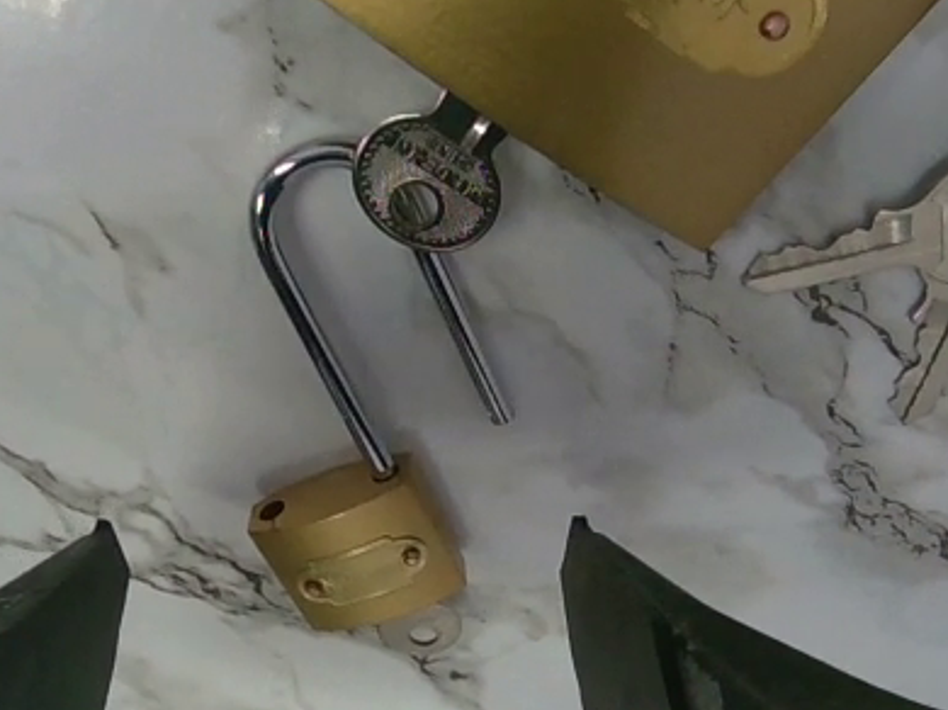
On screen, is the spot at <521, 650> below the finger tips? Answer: Yes.
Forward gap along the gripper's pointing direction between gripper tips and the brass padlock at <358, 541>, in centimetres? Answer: 0.7
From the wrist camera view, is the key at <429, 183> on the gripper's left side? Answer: No.
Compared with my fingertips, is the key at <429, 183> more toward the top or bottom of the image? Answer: Top.
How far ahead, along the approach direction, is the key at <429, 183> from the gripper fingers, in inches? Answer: 0.9
